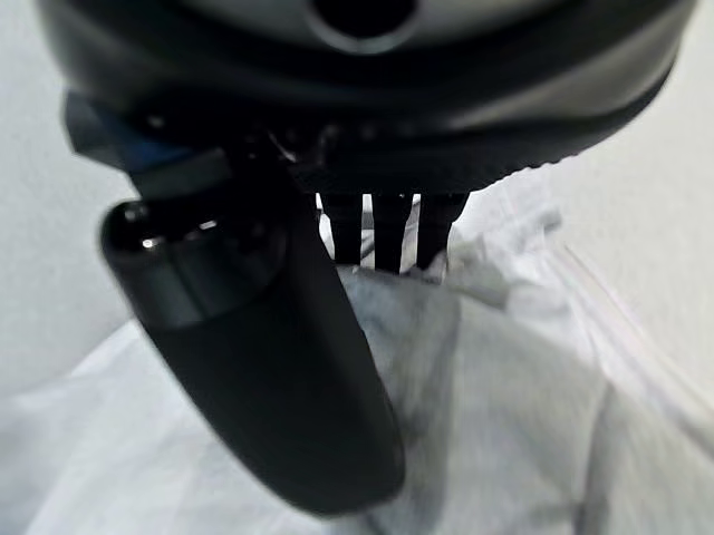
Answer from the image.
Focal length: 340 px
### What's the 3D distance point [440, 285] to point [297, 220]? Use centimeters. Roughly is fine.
11 cm

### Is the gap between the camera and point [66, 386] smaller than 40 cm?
Yes

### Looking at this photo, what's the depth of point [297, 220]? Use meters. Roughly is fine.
0.06 m

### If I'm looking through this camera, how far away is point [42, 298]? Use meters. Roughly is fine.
0.25 m

